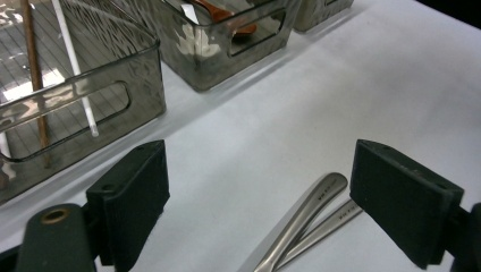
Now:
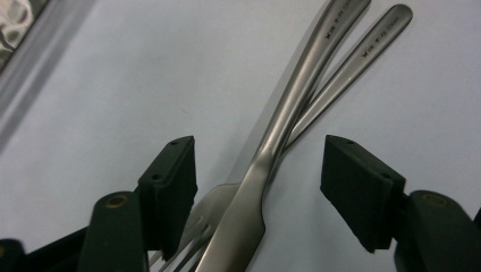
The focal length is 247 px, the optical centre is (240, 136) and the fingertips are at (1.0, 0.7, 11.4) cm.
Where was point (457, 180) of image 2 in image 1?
out of view
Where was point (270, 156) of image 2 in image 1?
[270, 268]
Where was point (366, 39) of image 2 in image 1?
[342, 207]
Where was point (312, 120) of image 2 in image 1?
[301, 251]
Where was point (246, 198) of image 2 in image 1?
out of view
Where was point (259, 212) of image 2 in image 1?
out of view
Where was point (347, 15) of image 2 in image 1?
[332, 189]
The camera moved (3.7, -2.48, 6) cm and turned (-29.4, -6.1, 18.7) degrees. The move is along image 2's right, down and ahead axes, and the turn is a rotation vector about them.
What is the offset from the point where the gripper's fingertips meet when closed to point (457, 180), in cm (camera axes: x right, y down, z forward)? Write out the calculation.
Match in image 1: out of view, so can't triangulate
Depth by eye: about 12.5 cm
Right of the camera = (x - centre x) * depth / focal length = (457 - 240) * 12.5 / 247 = 11.0 cm
Down from the camera = (y - centre y) * depth / focal length = (180 - 136) * 12.5 / 247 = 2.2 cm
Offset = (right, down, depth) - fingertips = (11.0, 2.2, 12.5) - (1.0, 0.7, 11.4) = (10.0, 1.5, 1.1) cm
Would the fingertips close on that exact spot? no
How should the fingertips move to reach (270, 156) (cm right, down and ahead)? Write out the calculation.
Match in image 1: (270, 268)
Lens distortion: small
Without the rotation = (270, 268) rotated by (29.4, 6.1, -18.7) degrees = (310, 115)
Parallax in y = 115 - 156 = -41 px
Pixels from centre = 115 - 136 = -21 px
Depth = (focal length * move down - pixels from centre * move ahead) / parallax = (247 * (-2.48) - (-21) * 6) / (-41) = (-612.56 - (-126)) / (-41) = -486.56 / (-41) = 11.9 cm
Right of the camera = (x - centre x) * depth / focal length = (270 - 240) * 11.9 / 247 = 1.4 cm
Down from the camera = (y - centre y) * depth / focal length = (156 - 136) * 11.9 / 247 = 1.0 cm
Offset = (right, down, depth) - fingertips = (1.4, 1.0, 11.9) - (1.0, 0.7, 11.4) = (0.4, 0.3, 0.5) cm
Would the fingertips close on that exact spot? yes
